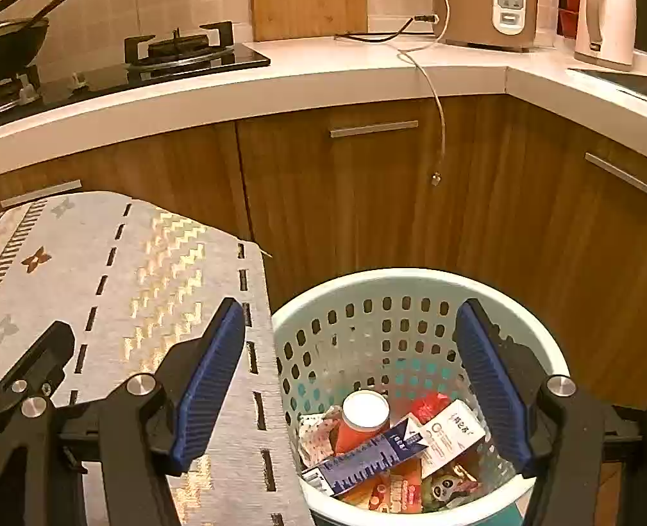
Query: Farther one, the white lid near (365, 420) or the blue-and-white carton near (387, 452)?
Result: the white lid
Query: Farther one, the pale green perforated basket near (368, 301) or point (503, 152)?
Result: point (503, 152)
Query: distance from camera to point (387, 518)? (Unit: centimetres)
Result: 20.5 centimetres
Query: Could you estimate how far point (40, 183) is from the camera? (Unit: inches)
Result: 17.2 inches
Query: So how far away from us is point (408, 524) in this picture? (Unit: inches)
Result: 7.9 inches
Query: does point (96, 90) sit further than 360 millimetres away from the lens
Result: yes
